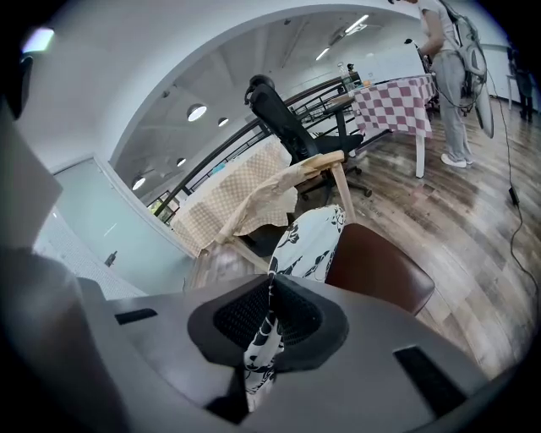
<question>Depth of the seat at [380, 266] from the viewer? Reply in plain English.</question>
<answer>It's about 0.278m away.</answer>
<question>quick q: the surface at [382, 279] farther from cam than the surface at [288, 162]? Answer yes or no.</question>
<answer>no</answer>
<question>How much distance lies between the seat at [380, 266] and the surface at [159, 254], point to point? Reply in plain English.</question>
<answer>approx 2.378m</answer>
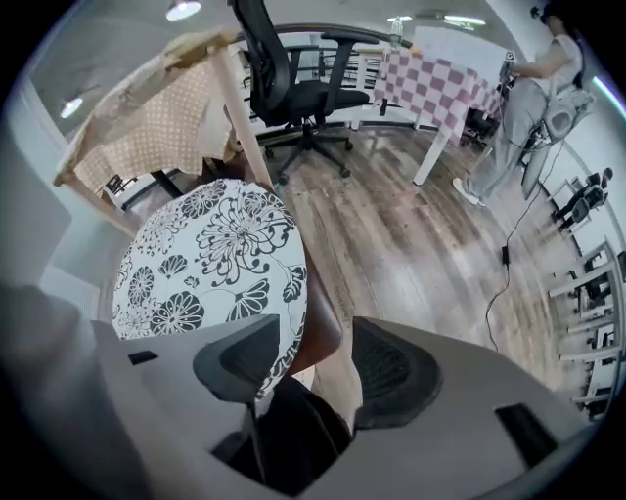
<question>Depth of the surface at [424, 312] from the viewer? Reply in plain English.</question>
<answer>It's about 0.530m away.</answer>
<question>quick q: the surface at [215, 218] farther from cam than the chair seat at [323, 333]? Answer yes or no.</question>
<answer>yes</answer>
<question>How much distance lies between the chair seat at [323, 333] and the surface at [291, 182], point to point? Reply in plain English.</question>
<answer>approx 0.910m</answer>
